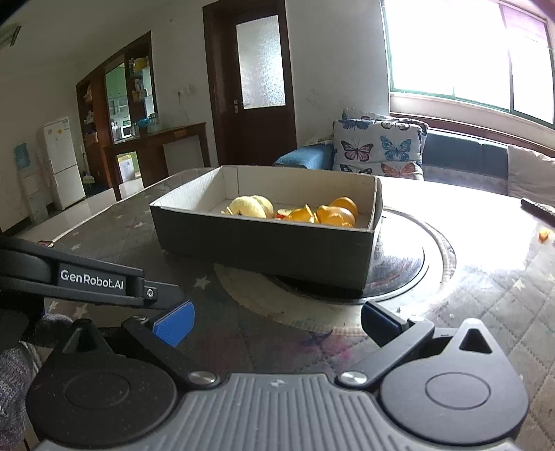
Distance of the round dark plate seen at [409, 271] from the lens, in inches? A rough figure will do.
11 in from the camera.
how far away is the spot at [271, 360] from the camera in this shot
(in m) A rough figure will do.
About 0.19 m from the camera.
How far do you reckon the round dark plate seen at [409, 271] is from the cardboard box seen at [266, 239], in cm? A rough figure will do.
About 17 cm.
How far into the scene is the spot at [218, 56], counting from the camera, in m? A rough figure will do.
I'd say 2.02 m.
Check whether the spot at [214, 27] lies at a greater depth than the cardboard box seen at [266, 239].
Yes.
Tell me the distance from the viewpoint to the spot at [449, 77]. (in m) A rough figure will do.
Its depth is about 1.73 m.
